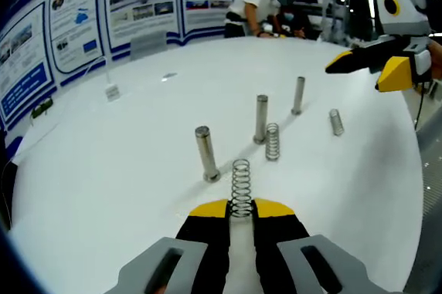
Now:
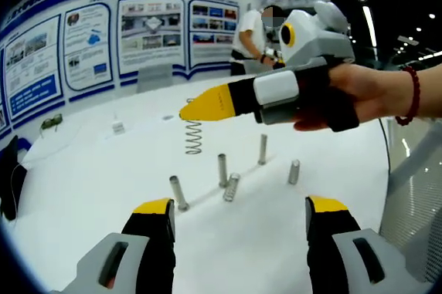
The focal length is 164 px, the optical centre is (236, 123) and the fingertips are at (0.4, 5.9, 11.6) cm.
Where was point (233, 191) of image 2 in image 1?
[275, 146]
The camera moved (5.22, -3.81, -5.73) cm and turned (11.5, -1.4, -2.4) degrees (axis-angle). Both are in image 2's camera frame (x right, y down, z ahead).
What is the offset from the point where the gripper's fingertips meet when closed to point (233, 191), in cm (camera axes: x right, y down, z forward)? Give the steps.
In image 1: (275, 146)
Lens distortion: small
Corrected for the turn = (275, 146) rotated by (-11.5, 1.4, 2.4) degrees = (280, 183)
Shift in x = 280 − 233 = 47 px
Pixels from centre = 280 − 236 = 44 px
Depth = (focal length × move right − pixels from centre × move ahead) ÷ shift = (164 × 5.22 − 44 × (-5.73)) ÷ 47 = (856.08 − (-252.12)) ÷ 47 = 1108.2 ÷ 47 = 23.6 cm
Right of the camera ≈ -0.6 cm
Down from the camera ≈ 10.4 cm
From the fingertips = (right, down, depth) − fingertips = (-0.6, 10.4, 23.6) − (0.4, 5.9, 11.6) = (-1.0, 4.5, 12.0) cm
Between the fingers? no
